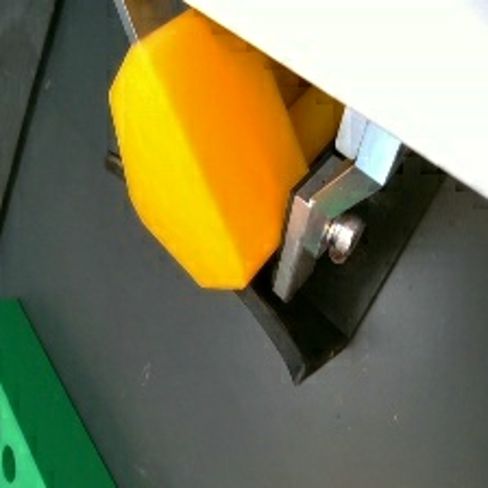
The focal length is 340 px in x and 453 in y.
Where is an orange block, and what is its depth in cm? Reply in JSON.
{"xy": [212, 155], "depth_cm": 10.6}
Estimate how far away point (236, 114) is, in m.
0.11
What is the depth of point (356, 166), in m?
0.10
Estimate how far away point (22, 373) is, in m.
0.29
